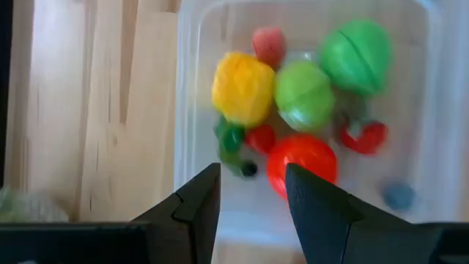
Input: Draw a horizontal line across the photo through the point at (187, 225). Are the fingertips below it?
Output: No.
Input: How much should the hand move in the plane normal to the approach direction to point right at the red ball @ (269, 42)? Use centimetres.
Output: 1.6 centimetres right / 6.0 centimetres up.
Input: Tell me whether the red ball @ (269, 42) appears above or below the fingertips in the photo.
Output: Above.
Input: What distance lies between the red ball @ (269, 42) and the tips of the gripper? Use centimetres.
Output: 12.5 centimetres.
